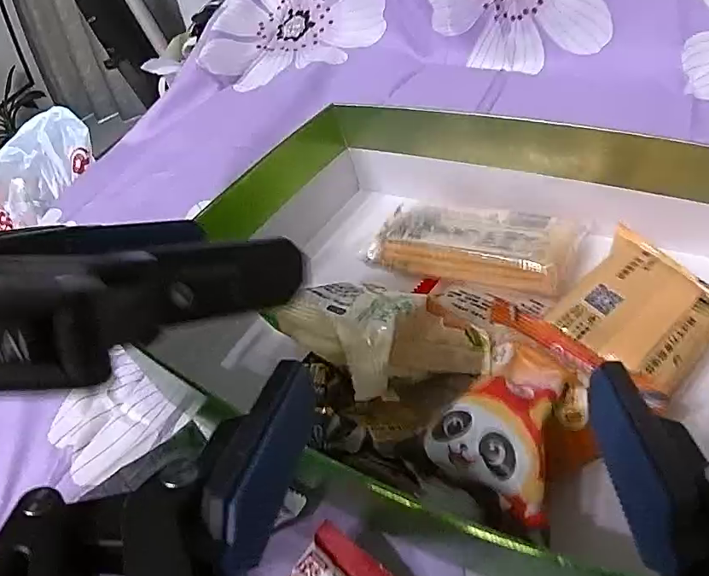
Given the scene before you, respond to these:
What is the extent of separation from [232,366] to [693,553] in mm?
241

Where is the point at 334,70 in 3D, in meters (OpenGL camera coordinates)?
(-0.027, 0.230, -0.527)

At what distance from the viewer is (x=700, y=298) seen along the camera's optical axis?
7.31 inches

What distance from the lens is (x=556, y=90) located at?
1.352 ft

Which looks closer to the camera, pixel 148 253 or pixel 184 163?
pixel 148 253

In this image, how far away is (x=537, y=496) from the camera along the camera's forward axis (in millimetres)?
144

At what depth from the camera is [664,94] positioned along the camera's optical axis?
365 millimetres

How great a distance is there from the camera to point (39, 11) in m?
1.729

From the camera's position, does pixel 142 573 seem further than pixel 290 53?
No

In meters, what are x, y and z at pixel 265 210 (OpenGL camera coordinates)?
(-0.053, 0.045, -0.304)

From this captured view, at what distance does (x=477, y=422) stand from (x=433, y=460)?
2.0cm

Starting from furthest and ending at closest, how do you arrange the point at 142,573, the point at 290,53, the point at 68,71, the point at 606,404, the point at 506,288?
the point at 68,71 → the point at 290,53 → the point at 506,288 → the point at 606,404 → the point at 142,573

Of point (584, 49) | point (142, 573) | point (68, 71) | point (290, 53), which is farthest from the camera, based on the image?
point (68, 71)

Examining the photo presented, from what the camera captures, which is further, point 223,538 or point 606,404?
point 606,404

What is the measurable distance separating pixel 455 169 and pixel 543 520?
0.213 meters

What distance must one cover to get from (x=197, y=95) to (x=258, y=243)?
20.15 inches

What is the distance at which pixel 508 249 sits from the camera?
0.254 metres

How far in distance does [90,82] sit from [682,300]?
228.9 centimetres

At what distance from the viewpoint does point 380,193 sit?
355 millimetres

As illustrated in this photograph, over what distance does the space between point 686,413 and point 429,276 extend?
5.92 inches

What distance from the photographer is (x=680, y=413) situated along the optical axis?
0.604ft

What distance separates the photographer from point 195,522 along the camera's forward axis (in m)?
0.076

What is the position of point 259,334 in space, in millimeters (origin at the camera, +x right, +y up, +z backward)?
(-53, -26, -286)
